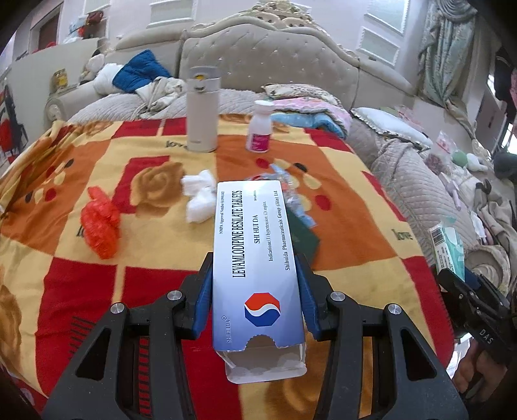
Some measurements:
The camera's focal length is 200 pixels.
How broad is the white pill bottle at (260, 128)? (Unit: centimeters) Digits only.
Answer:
4.8
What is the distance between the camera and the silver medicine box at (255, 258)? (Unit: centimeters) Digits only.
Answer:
10.7
